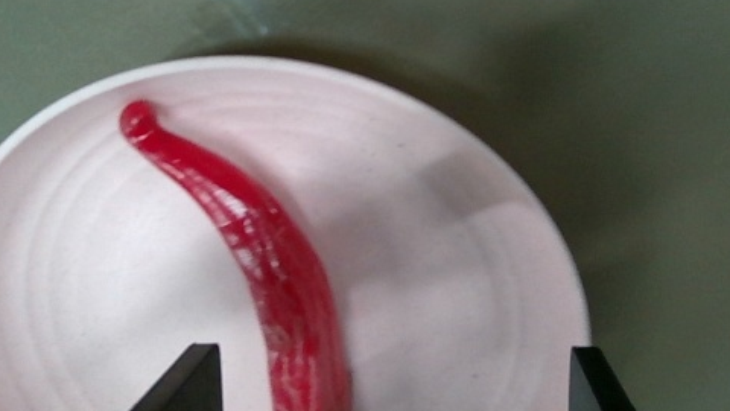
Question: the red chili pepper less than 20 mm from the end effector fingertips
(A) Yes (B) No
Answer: B

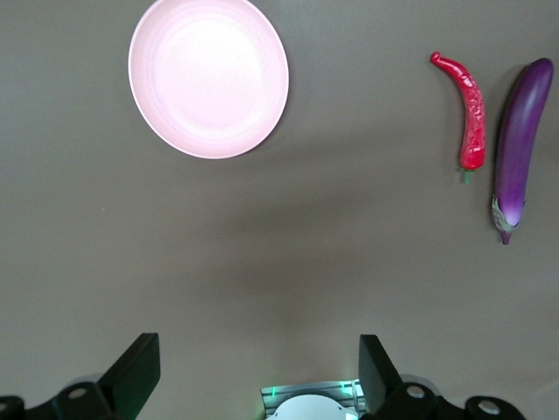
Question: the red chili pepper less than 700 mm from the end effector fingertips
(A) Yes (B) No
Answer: A

